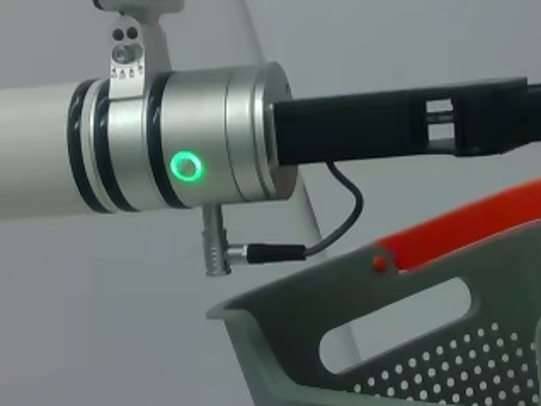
Estimate the camera's range to the spot at (x=373, y=362).
=> about 23.7 inches
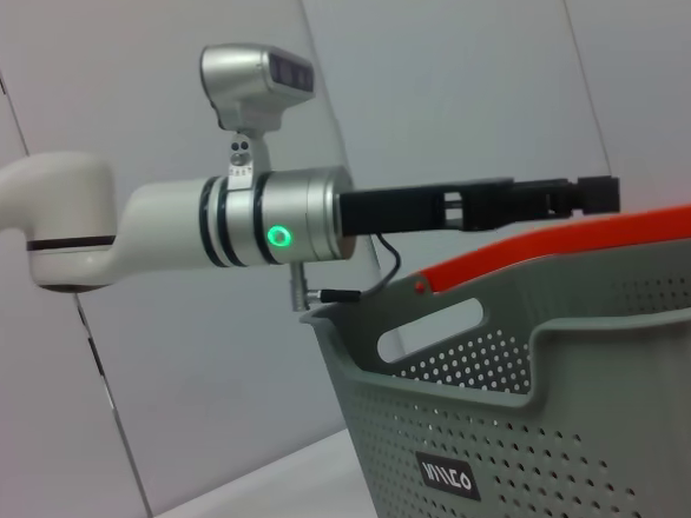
Estimate the camera's range to the spot at (x=682, y=284).
=> about 21.0 inches
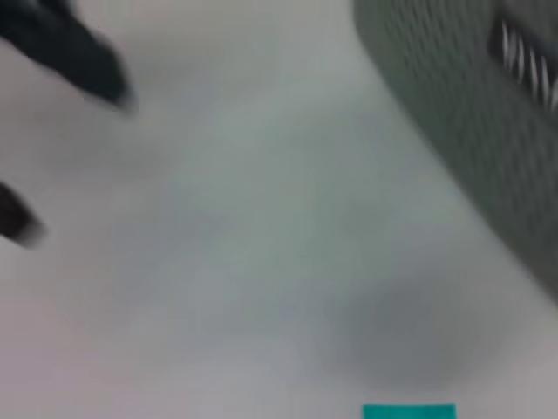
Estimate the camera's range to the spot at (x=370, y=394).
=> about 9.8 inches
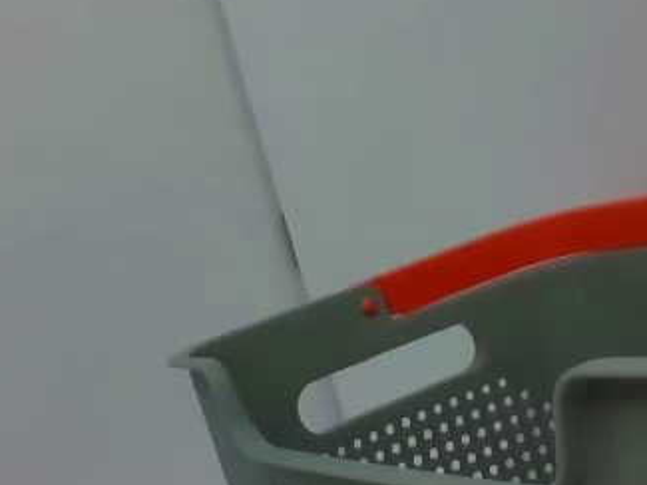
Estimate the camera's range to the spot at (x=259, y=400).
=> about 22.9 inches
